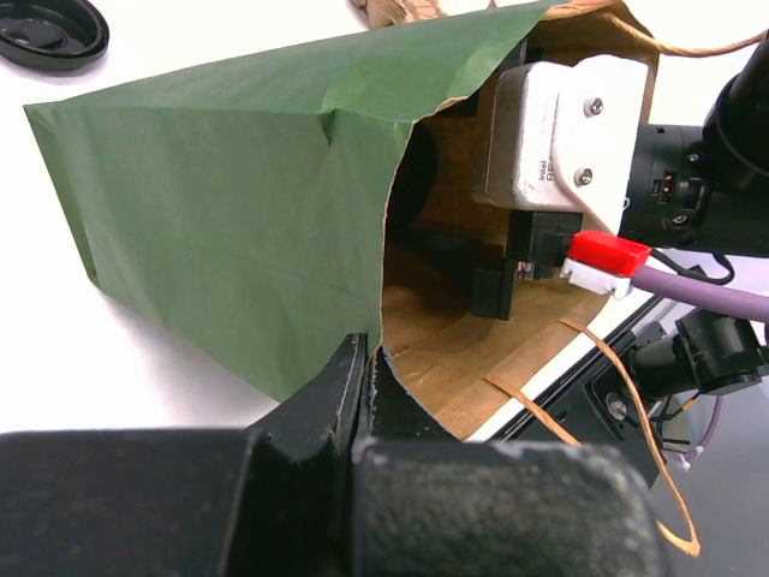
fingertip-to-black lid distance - 39.5cm
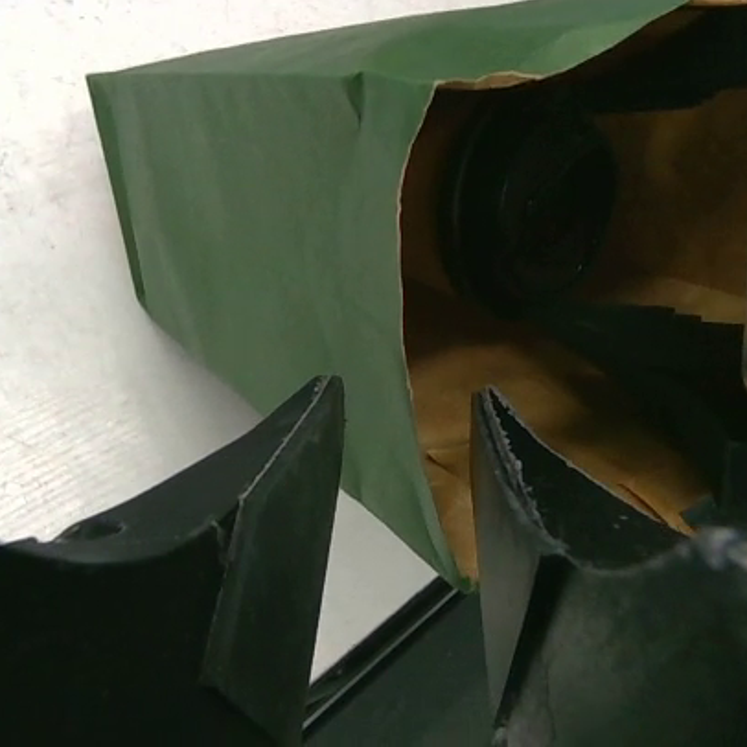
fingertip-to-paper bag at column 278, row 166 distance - 6.8cm
